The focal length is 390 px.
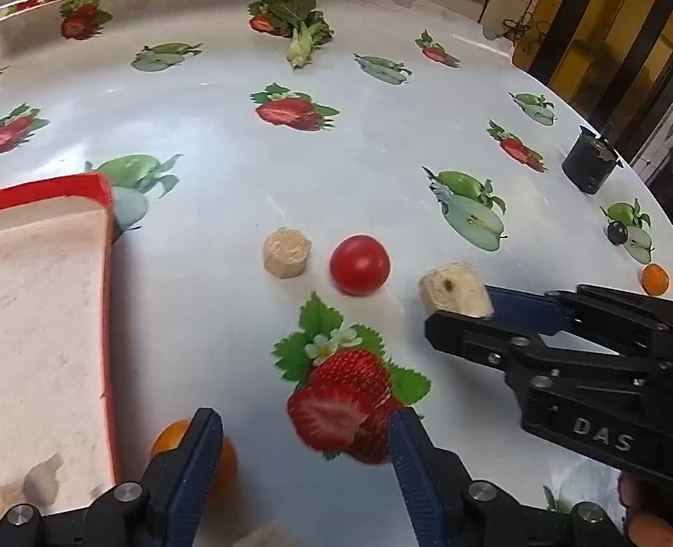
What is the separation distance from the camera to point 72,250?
18.9 cm

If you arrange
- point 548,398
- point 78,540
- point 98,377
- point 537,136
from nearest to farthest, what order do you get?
point 78,540 < point 548,398 < point 98,377 < point 537,136

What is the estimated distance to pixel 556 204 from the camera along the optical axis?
0.358 meters

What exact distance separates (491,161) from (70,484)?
0.424m

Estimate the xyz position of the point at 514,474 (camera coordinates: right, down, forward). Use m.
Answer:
(0.100, 0.106, 0.175)

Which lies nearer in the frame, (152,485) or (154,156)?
(152,485)

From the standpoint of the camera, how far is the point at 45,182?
0.595ft

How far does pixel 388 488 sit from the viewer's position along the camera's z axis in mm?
158

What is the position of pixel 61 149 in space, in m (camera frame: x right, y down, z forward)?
(-0.216, -0.108, 0.243)

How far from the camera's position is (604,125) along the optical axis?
45.62 inches

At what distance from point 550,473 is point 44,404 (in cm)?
27.4

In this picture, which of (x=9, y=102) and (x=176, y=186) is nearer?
(x=176, y=186)

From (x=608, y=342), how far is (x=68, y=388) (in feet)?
0.855

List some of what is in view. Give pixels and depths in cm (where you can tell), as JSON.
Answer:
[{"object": "red-rimmed tray", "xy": [63, 313], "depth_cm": 16.6}, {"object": "small orange fruit", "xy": [655, 279]}, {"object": "dark grape", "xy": [618, 232], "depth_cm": 34.6}]

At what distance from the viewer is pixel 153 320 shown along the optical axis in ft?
0.589

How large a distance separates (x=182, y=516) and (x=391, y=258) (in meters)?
0.198

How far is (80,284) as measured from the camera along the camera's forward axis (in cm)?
17.9

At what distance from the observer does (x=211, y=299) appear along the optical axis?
0.195 m
